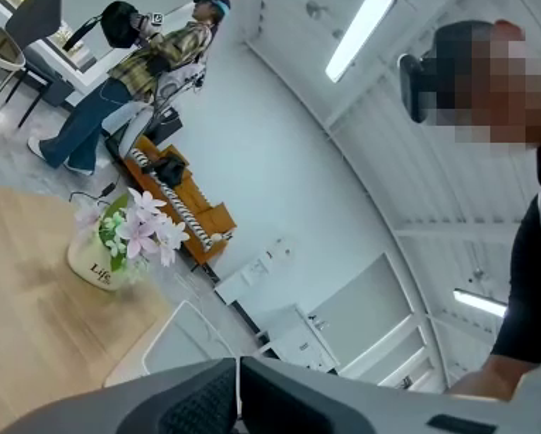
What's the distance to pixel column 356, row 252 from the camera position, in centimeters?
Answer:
About 337.5 cm.
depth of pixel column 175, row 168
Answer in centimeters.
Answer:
About 237.8 cm.
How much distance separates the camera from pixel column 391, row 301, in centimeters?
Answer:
About 350.8 cm.
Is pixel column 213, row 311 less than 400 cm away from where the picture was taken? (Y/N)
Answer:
Y.
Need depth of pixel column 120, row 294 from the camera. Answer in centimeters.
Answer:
About 36.0 cm.
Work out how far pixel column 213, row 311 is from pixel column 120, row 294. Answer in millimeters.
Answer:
About 1985 mm.
